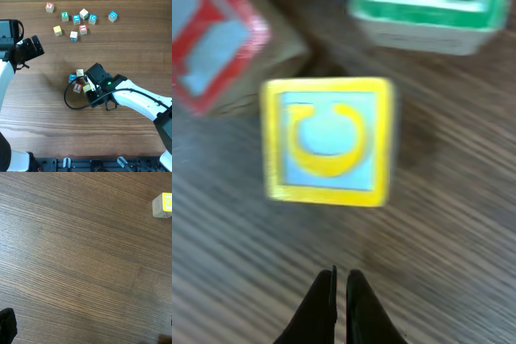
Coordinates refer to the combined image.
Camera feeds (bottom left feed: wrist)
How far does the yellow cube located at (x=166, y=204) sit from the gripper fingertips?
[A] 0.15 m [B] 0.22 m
B
